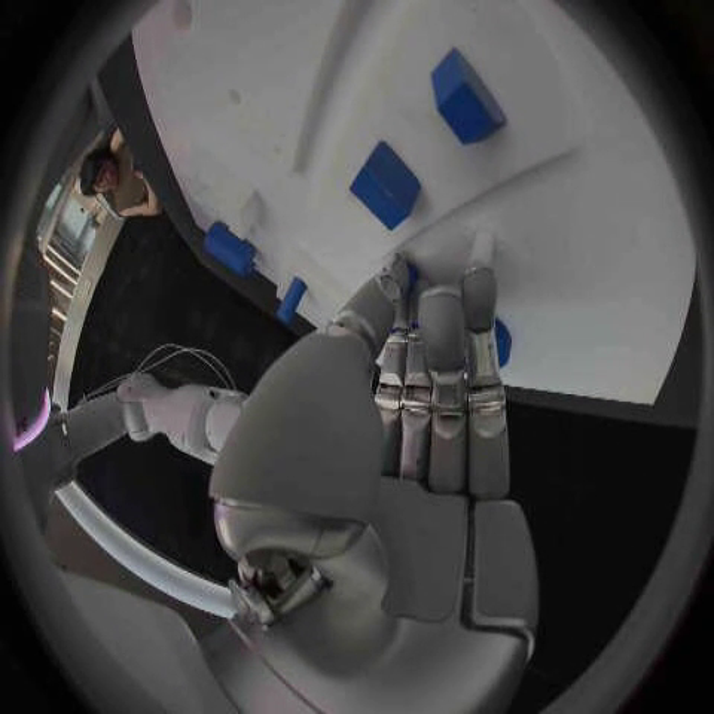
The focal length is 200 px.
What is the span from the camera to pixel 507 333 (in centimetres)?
10.9

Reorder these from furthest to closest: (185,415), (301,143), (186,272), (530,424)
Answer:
(186,272) > (530,424) > (185,415) > (301,143)

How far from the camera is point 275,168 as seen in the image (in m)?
0.093

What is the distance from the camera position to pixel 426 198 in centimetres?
6.6

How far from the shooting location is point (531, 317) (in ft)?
0.289

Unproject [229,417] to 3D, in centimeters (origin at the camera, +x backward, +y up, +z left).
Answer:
(-24.4, -6.7, 18.4)

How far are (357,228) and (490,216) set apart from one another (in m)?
0.070

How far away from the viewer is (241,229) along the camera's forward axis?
0.490 ft

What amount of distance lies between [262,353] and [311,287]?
2.311 ft

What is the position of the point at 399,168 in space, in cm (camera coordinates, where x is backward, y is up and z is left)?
(-5.6, 5.1, -1.3)

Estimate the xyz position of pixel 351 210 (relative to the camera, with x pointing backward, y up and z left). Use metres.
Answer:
(-0.095, 0.062, 0.004)

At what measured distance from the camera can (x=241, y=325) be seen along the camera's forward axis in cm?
69.3

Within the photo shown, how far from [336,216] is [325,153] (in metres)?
0.033

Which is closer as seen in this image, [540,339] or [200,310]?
[540,339]

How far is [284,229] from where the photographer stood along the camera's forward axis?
0.475ft

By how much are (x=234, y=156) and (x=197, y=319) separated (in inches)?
27.86

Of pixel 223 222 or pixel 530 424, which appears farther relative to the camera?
pixel 530 424

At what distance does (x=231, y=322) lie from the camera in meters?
0.666

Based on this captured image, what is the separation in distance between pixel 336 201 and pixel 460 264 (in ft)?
0.230

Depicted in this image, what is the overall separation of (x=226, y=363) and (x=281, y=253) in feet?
2.269

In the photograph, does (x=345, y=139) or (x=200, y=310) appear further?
(x=200, y=310)

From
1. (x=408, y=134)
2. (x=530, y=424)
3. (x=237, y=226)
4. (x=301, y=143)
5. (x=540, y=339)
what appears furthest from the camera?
(x=530, y=424)

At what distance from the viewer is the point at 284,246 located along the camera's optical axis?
0.168m
